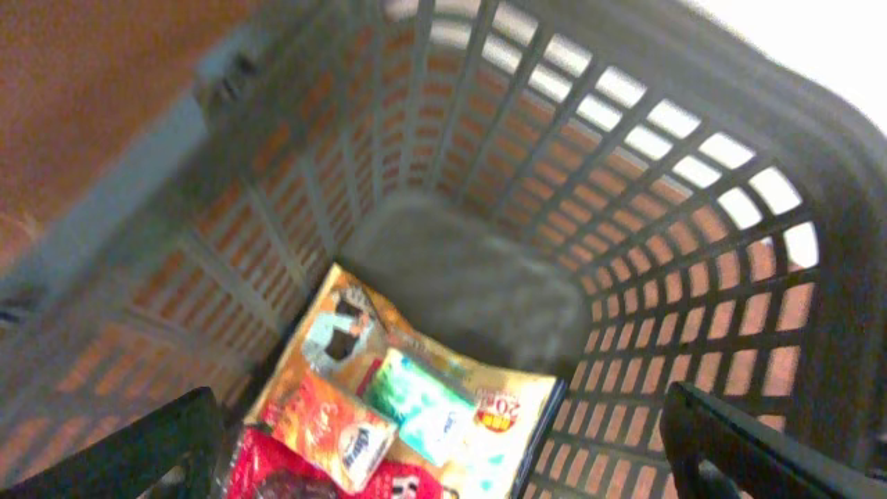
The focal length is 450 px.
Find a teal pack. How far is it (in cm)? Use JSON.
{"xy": [410, 392], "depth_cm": 31.6}
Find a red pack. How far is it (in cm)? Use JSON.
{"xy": [272, 473], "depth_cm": 30.5}
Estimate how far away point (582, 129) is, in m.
0.287
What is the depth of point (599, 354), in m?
0.374
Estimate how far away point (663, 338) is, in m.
0.311
